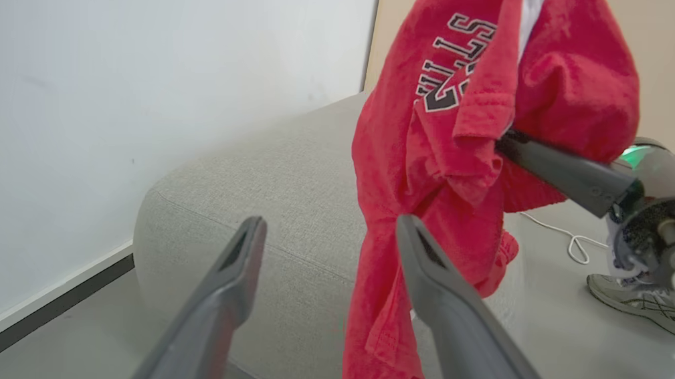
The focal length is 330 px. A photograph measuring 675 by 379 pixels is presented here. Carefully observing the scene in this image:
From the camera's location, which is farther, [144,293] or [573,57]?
[144,293]

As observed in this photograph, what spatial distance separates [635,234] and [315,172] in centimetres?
40.0

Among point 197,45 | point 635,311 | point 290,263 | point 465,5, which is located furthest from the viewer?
point 635,311

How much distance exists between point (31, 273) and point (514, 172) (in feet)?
2.481

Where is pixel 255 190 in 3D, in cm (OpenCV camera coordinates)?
(-11.5, 0.1, 45.8)

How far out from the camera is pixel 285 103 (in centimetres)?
112.0

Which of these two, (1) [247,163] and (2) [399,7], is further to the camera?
(2) [399,7]

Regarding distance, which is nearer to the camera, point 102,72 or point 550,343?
point 102,72

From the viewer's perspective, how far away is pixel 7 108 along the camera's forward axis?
0.447 metres

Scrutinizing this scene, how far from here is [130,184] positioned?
677 millimetres

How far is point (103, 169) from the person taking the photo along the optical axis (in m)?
0.614

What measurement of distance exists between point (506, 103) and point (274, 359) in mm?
400

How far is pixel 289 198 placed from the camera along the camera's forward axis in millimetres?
445

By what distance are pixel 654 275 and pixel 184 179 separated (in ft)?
1.644

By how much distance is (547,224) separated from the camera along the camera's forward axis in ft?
3.883

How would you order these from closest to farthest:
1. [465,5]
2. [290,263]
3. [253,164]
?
[465,5]
[290,263]
[253,164]

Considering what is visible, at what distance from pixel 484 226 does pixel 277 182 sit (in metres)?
0.344

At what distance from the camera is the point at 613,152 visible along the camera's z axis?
0.557ft

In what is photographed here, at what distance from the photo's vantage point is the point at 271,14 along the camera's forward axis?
36.16 inches

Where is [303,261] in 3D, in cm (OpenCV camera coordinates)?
(-4.0, 8.5, 38.1)

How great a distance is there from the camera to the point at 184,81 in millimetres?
726

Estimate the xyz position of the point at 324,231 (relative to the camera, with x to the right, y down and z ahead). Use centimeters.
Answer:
(-1.5, 5.3, 40.3)

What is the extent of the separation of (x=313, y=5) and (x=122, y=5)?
2.192ft
